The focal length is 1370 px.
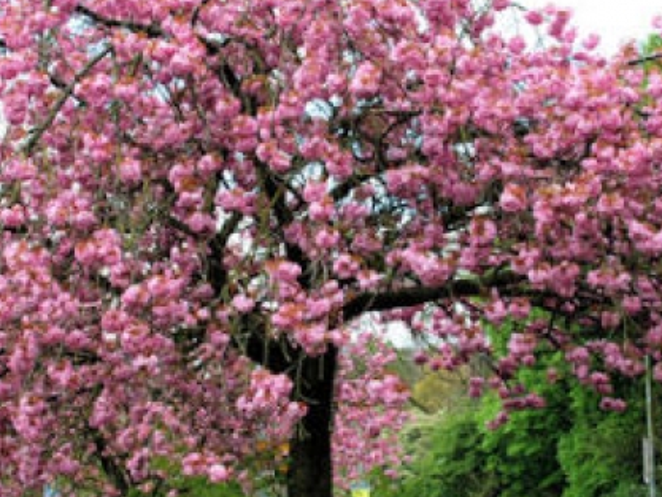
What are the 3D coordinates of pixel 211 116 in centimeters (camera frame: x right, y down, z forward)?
(-120, -133, 1384)

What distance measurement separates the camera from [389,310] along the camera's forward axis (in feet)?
56.5

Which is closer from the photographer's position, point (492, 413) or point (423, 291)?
point (423, 291)

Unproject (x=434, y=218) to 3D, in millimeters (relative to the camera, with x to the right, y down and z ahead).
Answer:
(1042, -305, 13817)

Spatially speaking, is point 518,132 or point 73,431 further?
point 73,431

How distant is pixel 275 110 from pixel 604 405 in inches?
285

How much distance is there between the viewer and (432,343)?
1774 centimetres

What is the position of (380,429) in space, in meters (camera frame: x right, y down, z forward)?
(1.00, 3.69, 27.91)

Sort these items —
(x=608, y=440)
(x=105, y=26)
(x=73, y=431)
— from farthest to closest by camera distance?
1. (x=608, y=440)
2. (x=73, y=431)
3. (x=105, y=26)

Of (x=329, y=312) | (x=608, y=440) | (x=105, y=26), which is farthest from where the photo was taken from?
(x=608, y=440)

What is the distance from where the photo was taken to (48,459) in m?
16.5

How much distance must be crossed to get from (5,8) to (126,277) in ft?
14.1

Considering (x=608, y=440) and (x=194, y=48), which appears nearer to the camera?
(x=194, y=48)

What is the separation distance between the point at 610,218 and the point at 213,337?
13.6 feet

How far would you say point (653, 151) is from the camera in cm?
1340

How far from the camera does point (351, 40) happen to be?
13591 mm

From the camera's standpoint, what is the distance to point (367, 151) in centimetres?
1486

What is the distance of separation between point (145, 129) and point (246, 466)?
13.5 ft

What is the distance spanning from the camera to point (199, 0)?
14.0m

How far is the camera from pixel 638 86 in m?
16.1

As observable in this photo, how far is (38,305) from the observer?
39.3ft

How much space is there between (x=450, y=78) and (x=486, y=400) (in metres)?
40.1

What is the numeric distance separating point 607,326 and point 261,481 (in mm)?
4454
